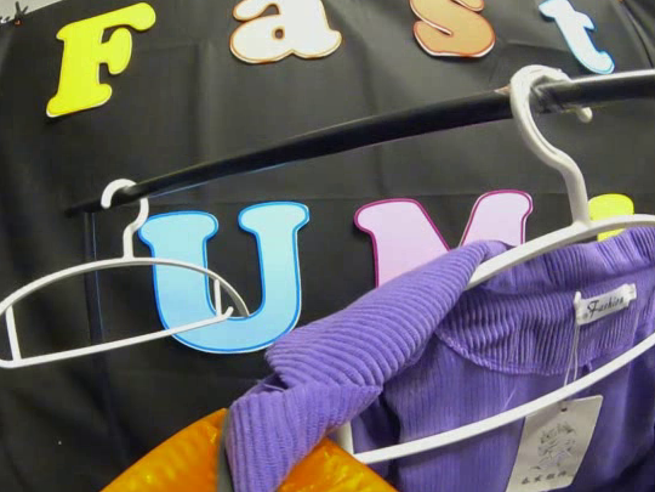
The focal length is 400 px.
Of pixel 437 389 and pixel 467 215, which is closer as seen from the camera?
pixel 437 389

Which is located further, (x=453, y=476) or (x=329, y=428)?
(x=453, y=476)

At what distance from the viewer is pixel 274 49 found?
2.332 ft

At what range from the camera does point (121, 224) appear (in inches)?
27.63

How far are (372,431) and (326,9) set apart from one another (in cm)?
88.2

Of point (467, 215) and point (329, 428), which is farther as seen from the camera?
point (467, 215)

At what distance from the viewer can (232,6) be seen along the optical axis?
707 mm

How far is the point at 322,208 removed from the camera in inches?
27.92

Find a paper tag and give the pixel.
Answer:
(552,447)

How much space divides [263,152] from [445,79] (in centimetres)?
62.5

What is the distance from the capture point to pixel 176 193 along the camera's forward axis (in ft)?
2.31

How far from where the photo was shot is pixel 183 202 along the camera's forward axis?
706 mm

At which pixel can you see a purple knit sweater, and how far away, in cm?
(513, 392), 18.0 cm

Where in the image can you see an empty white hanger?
(102,320)

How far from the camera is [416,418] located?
17.3 cm

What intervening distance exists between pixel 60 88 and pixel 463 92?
3.018 ft

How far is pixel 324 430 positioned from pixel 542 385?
0.474 ft

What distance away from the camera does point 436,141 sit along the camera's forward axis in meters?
0.71

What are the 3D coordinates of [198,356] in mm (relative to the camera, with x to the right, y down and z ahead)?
(-246, 252, 708)

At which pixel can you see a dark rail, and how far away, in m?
[392,128], 0.218 m

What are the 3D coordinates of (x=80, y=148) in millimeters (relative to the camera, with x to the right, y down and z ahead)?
(-531, -242, 696)
